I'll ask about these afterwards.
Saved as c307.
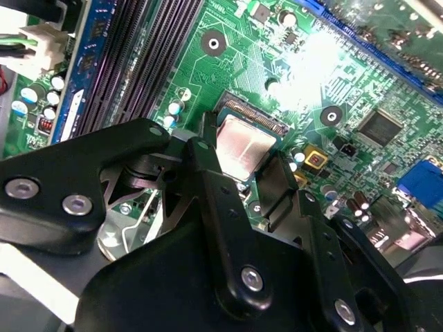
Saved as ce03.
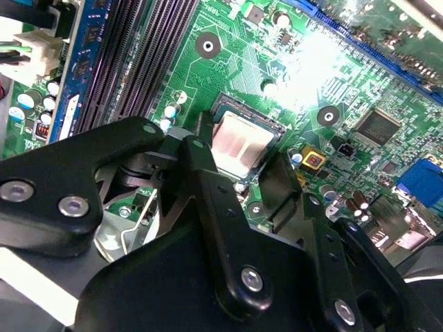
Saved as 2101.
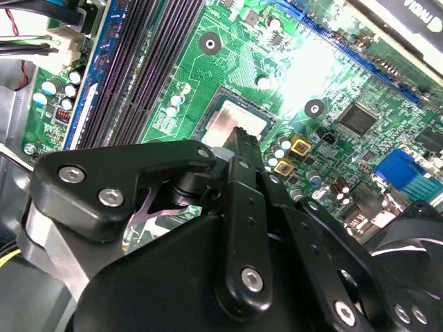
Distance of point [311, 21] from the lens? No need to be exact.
Approximately 136 millimeters.
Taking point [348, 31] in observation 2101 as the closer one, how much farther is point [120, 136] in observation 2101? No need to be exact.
Approximately 70 millimeters.
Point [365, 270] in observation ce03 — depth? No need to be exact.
Approximately 100 millimeters.
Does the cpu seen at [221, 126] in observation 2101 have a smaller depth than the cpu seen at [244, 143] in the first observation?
Nope.
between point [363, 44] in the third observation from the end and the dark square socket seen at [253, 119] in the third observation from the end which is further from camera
The dark square socket seen at [253, 119] in the third observation from the end.
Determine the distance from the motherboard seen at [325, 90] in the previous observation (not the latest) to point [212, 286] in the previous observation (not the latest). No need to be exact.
Approximately 119 millimeters.
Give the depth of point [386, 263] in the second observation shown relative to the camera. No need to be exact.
Approximately 102 millimeters.
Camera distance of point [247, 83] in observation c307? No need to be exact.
Approximately 142 millimeters.
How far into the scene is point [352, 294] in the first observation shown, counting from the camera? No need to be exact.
Approximately 75 millimeters.
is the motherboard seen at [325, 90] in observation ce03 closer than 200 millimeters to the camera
Yep.
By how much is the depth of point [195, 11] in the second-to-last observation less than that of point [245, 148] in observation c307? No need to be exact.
27 millimeters.
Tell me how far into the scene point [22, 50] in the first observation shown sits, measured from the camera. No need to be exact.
Approximately 109 millimeters.
